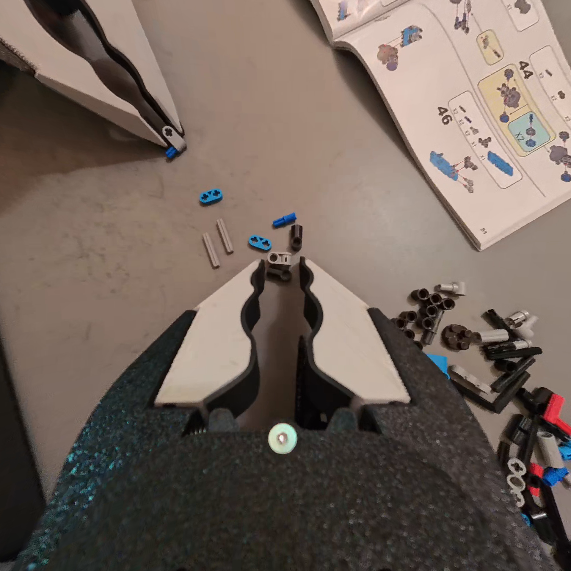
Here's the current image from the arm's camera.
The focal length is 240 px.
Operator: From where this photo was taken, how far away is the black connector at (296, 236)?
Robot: The black connector at (296, 236) appears at a camera distance of 15.3 cm.
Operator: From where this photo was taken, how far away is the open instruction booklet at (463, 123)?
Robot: The open instruction booklet at (463, 123) appears at a camera distance of 16.4 cm.
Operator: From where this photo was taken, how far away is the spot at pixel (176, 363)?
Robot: The spot at pixel (176, 363) appears at a camera distance of 7.3 cm.
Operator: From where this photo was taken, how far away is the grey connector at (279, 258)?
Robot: The grey connector at (279, 258) appears at a camera distance of 15.4 cm.
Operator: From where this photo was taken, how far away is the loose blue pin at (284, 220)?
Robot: The loose blue pin at (284, 220) appears at a camera distance of 15.8 cm.
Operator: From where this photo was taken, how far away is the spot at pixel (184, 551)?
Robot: The spot at pixel (184, 551) appears at a camera distance of 3.8 cm.
